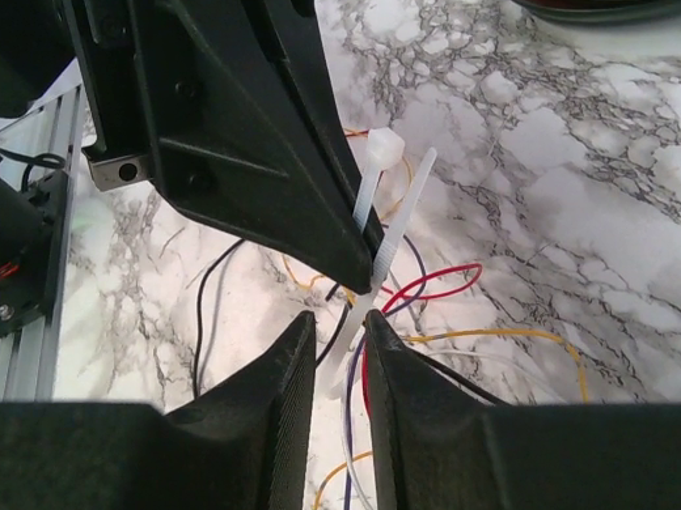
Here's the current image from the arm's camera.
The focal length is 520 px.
I need to know: is the spot at pixel (x=37, y=238) over 0.23 m from the camera? Write 1 for yes and 0 for no.
=> 1
From this vantage point, how far off is the spot at pixel (x=30, y=381)? Answer in meters.
=> 0.362 m.
Is it more than 0.2 m from the camera to the spot at pixel (x=400, y=247)? Write 1 for yes and 0 for no.
=> 1
